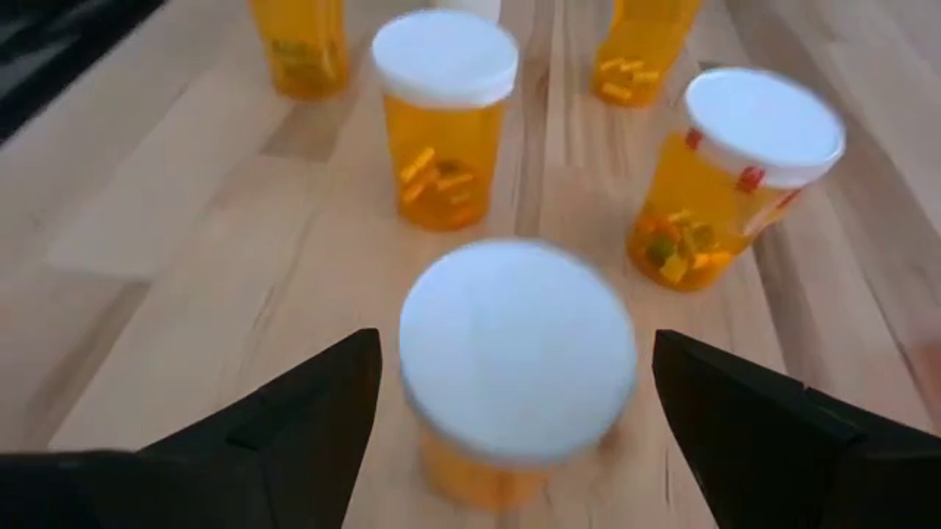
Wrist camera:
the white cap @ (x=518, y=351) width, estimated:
4 centimetres
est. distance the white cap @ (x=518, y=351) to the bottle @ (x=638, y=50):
20 centimetres
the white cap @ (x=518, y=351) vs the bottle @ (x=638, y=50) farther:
the bottle
